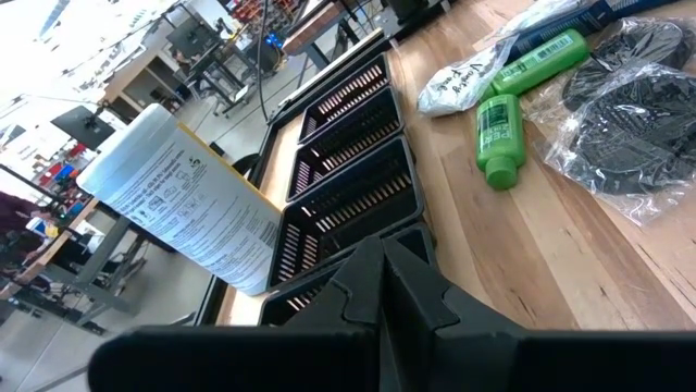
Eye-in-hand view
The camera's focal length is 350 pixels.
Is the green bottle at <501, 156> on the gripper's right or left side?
Going by the photo, right.
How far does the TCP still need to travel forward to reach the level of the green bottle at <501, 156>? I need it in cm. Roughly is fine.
Still 18 cm.
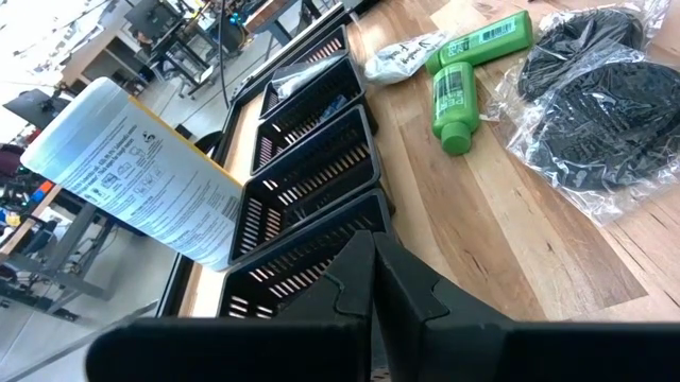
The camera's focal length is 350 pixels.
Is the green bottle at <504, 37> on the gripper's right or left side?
Going by the photo, right.
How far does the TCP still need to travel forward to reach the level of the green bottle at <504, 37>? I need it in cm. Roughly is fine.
Still 24 cm.
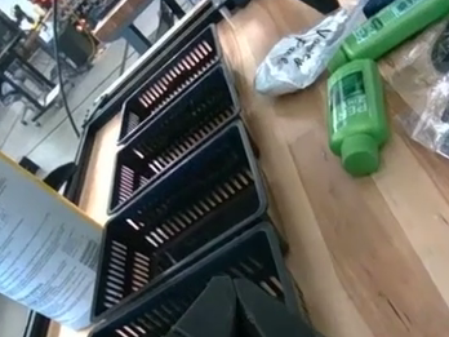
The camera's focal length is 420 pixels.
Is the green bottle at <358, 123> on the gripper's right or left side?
Going by the photo, right.
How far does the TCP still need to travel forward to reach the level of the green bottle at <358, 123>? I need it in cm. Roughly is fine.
Still 18 cm.
